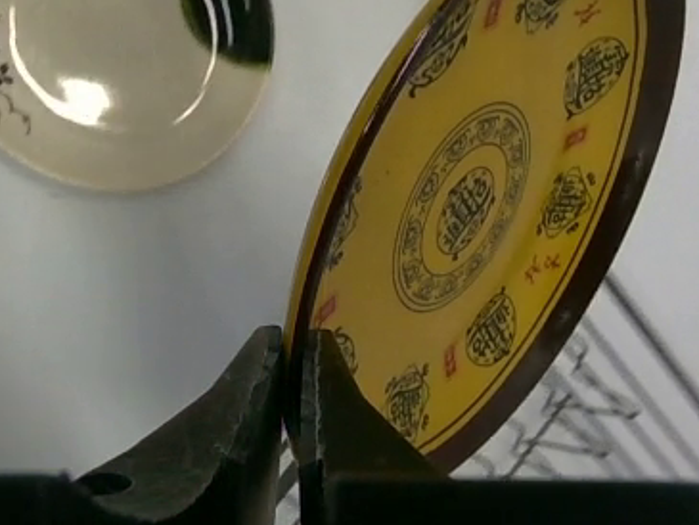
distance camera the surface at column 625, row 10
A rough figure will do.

19 centimeters

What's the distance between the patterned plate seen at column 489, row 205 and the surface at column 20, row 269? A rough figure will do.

25 centimeters

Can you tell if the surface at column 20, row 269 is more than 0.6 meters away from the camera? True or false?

false

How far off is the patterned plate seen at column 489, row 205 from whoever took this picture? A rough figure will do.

20 centimeters

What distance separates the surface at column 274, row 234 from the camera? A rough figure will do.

41 centimeters

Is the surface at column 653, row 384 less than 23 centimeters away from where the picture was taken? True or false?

false

